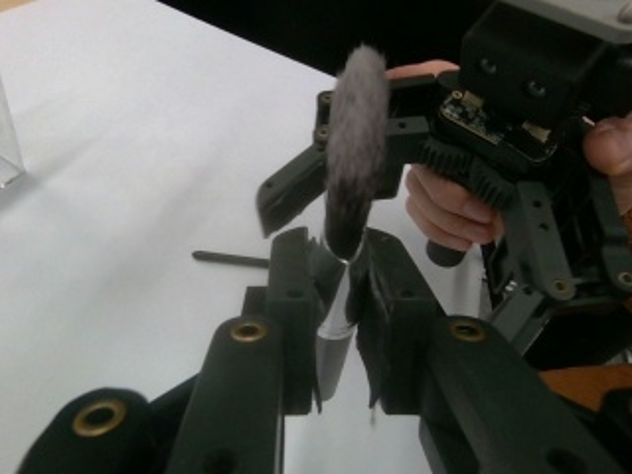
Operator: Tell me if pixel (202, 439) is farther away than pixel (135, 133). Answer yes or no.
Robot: no
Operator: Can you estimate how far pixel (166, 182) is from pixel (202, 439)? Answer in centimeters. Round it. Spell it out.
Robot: twenty-eight centimetres
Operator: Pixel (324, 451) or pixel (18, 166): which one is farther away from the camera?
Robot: pixel (18, 166)
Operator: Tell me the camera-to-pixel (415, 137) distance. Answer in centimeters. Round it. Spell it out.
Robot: eighteen centimetres
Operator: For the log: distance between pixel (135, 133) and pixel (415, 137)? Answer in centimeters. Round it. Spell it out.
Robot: twenty-four centimetres
